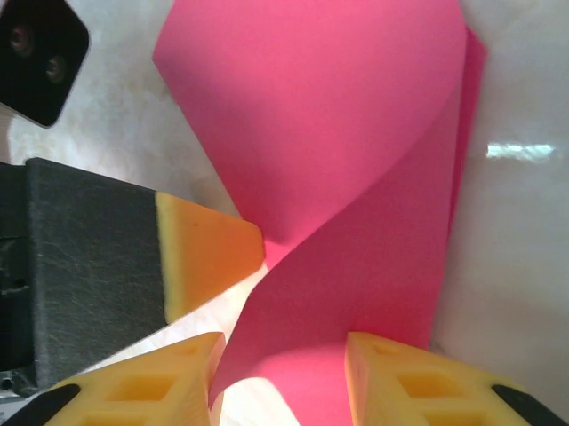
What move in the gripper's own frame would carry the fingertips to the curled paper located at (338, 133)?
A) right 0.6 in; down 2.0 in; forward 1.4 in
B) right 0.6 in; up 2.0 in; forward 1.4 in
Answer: B) right 0.6 in; up 2.0 in; forward 1.4 in
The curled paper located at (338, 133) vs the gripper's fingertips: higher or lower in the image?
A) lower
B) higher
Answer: B) higher
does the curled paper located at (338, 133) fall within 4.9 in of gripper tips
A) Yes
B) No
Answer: A) Yes
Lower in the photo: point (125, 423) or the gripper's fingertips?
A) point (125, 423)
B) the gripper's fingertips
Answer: A) point (125, 423)
